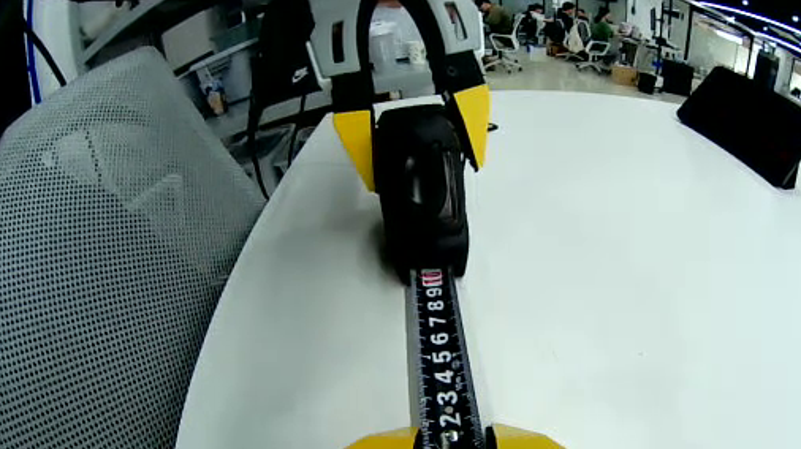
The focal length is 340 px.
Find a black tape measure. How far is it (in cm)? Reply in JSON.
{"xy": [451, 432], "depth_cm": 11.5}
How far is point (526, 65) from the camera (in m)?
3.72
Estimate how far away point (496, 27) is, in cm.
344.7
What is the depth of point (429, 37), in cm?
15.5
